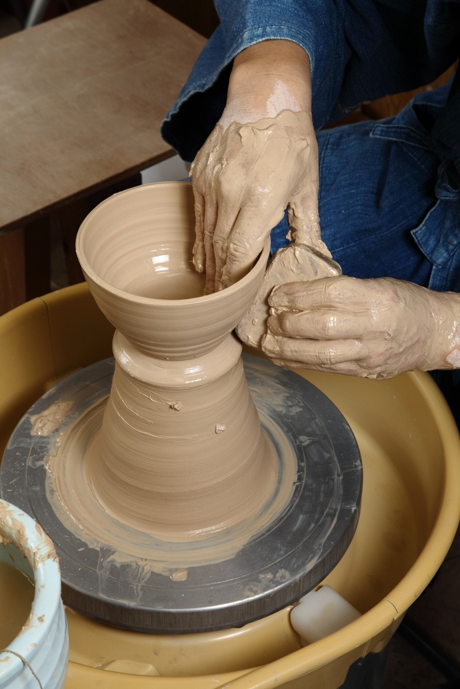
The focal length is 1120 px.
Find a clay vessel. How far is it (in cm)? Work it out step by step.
Pixel: (170, 375)
Opposite edges: (143, 185), (198, 538)
Span in the image = √((198 - 143)² + (538 - 185)²) = 357 px
Actual span ≈ 27.5 cm
Depth = focal length × actual span / span in the image = 1120 × 27.5 / 357 = 86.3 cm
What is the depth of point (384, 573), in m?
0.970
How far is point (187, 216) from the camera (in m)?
0.902
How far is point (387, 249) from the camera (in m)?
1.109
